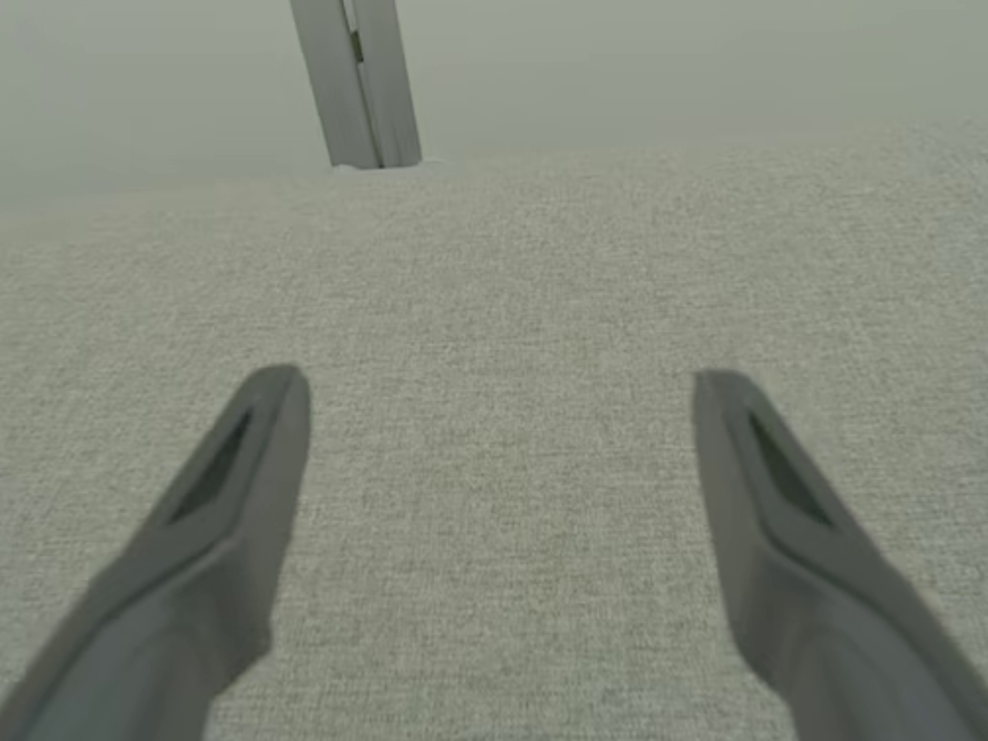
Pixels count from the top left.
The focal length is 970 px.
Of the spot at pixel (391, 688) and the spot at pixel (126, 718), the spot at pixel (126, 718) is higher.
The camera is 19 cm above the work surface.
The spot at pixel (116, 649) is 13 cm above the work surface.
